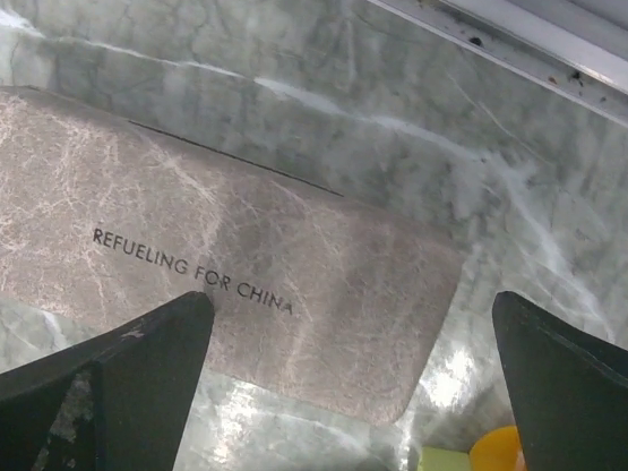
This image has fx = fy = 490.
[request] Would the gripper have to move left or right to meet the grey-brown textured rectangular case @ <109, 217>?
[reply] left
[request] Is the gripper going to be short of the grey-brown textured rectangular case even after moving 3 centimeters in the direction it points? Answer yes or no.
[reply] No
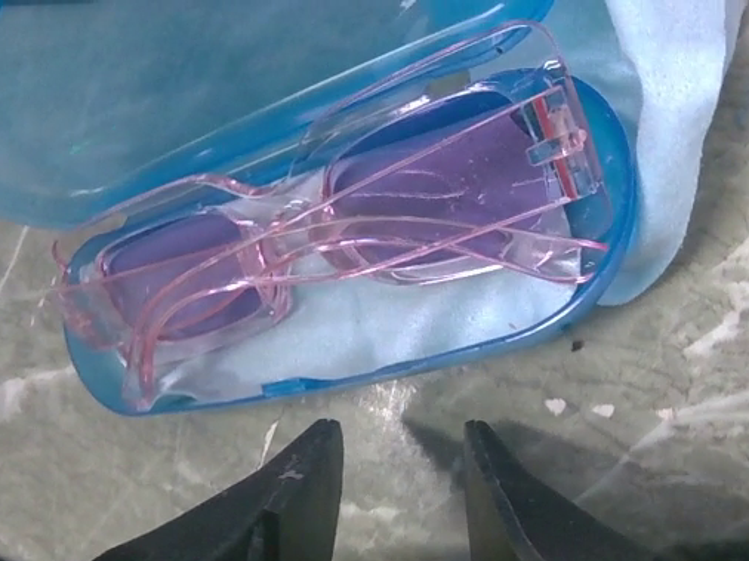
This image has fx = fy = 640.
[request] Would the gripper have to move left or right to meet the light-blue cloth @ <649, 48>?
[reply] right
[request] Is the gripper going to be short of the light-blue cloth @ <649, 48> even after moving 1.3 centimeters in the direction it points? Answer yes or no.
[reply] Yes
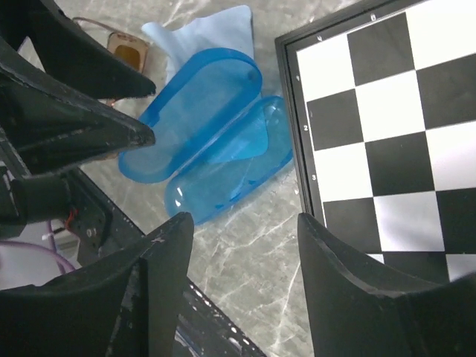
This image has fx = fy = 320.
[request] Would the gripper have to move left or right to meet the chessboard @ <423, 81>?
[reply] right
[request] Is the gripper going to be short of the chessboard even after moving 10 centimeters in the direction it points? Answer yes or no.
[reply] No
